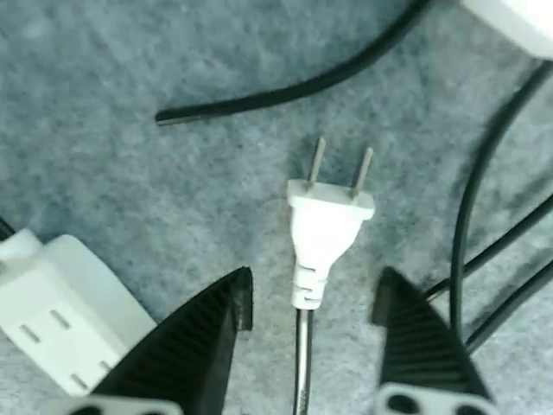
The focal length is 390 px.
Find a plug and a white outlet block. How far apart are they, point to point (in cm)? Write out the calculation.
Plug: at (329, 212), depth ≈ 10.1 cm
White outlet block: at (67, 311), depth ≈ 11.0 cm
Gap in the image plane ≈ 7.8 cm
Depth gap = 11.0 - 10.1 = 0.9 cm
Straight-line distance = √(gap in the image plane² + depth gap²) = √(7.8² + 0.9²) = 7.9 cm
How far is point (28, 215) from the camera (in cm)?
11.6
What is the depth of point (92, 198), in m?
0.11
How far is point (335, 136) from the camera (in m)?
0.10
